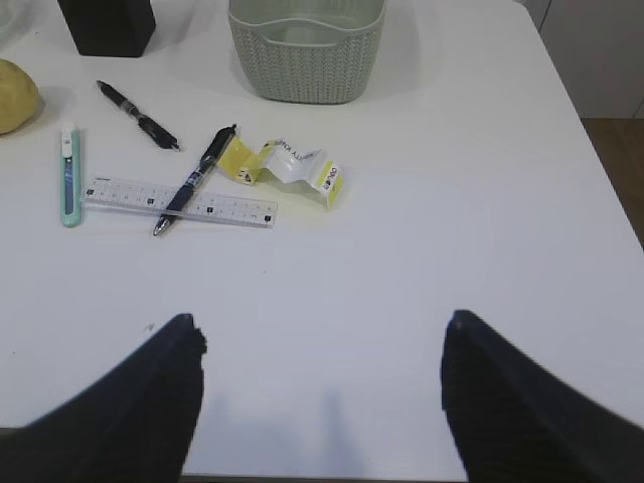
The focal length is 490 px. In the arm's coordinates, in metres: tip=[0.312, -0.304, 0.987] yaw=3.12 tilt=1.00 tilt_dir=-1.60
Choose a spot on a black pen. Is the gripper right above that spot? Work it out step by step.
Black pen: at (164, 140)
Going straight down, the gripper lands at: (309, 459)
Gap right in the image ≈ -0.138 m
Gap up in the image ≈ 0.285 m
Image right, in the arm's axes = (cos(yaw), sin(yaw)) = (cos(3.12), sin(3.12)) = (-1.000, 0.022)
Image up, in the arm's axes = (-sin(yaw), cos(yaw)) = (-0.022, -1.000)
Move = gap right × image right + gap up × image up = -0.138 × (-1.000, 0.022) + 0.285 × (-0.022, -1.000) = (0.132, -0.288) m
Target = tip + move = (0.312, -0.304) + (0.132, -0.288) = (0.444, -0.592) m
Distance to move = √(0.132² + (-0.288)²) = 0.317 m
Lined up (within 0.02 m)? 0.317 ≥ 0.02, so no
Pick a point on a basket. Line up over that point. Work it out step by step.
Basket: at (305, 50)
Going straight down, the gripper lands at: (309, 459)
Gap right in the image ≈ -0.002 m
Gap up in the image ≈ 0.343 m
Image right, in the arm's axes = (cos(yaw), sin(yaw)) = (cos(3.12), sin(3.12)) = (-1.000, 0.022)
Image up, in the arm's axes = (-sin(yaw), cos(yaw)) = (-0.022, -1.000)
Move = gap right × image right + gap up × image up = -0.002 × (-1.000, 0.022) + 0.343 × (-0.022, -1.000) = (-0.006, -0.343) m
Target = tip + move = (0.312, -0.304) + (-0.006, -0.343) = (0.306, -0.647) m
Distance to move = √((-0.006)² + (-0.343)²) = 0.343 m
Already lined up (within 0.02 m)? 0.343 ≥ 0.02, so no
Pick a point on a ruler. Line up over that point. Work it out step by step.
Ruler: at (126, 195)
Going straight down, the gripper lands at: (309, 459)
Gap right in the image ≈ -0.154 m
Gap up in the image ≈ 0.207 m
Image right, in the arm's axes = (cos(yaw), sin(yaw)) = (cos(3.12), sin(3.12)) = (-1.000, 0.022)
Image up, in the arm's axes = (-sin(yaw), cos(yaw)) = (-0.022, -1.000)
Move = gap right × image right + gap up × image up = -0.154 × (-1.000, 0.022) + 0.207 × (-0.022, -1.000) = (0.149, -0.210) m
Target = tip + move = (0.312, -0.304) + (0.149, -0.210) = (0.461, -0.514) m
Distance to move = √(0.149² + (-0.210)²) = 0.257 m
Already lined up (within 0.02 m)? 0.257 ≥ 0.02, so no
